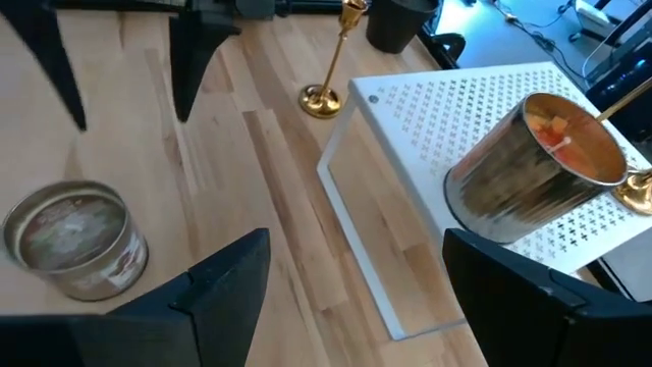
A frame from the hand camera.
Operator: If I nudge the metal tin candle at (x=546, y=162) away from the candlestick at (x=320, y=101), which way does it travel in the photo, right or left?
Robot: Right.
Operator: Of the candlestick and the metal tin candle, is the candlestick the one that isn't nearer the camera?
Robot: Yes.
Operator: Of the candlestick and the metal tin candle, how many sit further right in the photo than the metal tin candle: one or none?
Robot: None.
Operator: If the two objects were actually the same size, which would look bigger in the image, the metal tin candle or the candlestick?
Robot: The metal tin candle.
